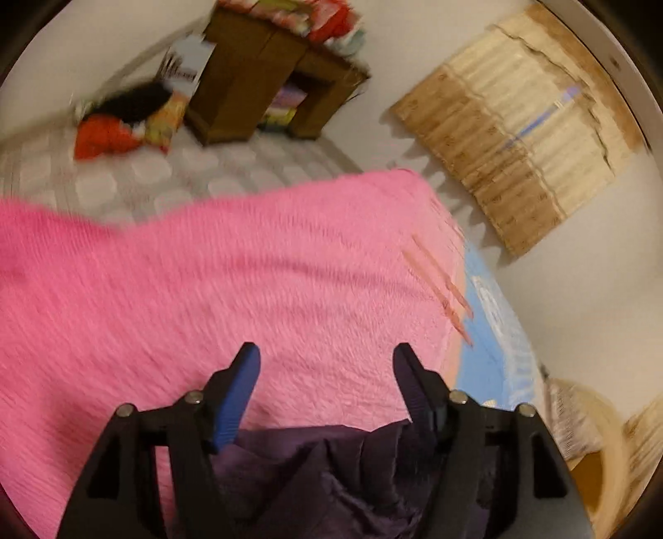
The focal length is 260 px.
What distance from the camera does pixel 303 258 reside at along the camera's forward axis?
0.247 metres

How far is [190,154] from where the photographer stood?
2.991 ft

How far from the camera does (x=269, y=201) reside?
0.258 m

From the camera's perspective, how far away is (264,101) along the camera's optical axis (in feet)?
3.327

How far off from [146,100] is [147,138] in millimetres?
183

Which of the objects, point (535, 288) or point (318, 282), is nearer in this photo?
point (318, 282)

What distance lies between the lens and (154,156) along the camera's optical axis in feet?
2.554

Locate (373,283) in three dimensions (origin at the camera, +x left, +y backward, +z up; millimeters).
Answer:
(-61, -302, -2)

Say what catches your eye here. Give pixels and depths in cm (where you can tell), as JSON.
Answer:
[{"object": "pink blanket", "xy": [207, 290], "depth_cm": 16.8}, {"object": "brown wooden cabinet", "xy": [265, 83], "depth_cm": 90.5}, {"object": "dark purple padded jacket", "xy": [332, 477]}]

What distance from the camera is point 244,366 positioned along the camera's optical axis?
0.091 metres

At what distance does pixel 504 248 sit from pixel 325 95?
5.483 ft

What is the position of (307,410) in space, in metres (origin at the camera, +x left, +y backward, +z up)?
(0.011, -0.165, -0.092)

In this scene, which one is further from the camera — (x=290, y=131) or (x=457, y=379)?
(x=290, y=131)

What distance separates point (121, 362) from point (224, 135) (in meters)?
1.300

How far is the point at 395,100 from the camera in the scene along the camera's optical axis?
57.33 inches

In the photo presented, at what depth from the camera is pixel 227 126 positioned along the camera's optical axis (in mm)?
1021

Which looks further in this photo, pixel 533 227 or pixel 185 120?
pixel 533 227

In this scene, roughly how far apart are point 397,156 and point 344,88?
64.8 cm
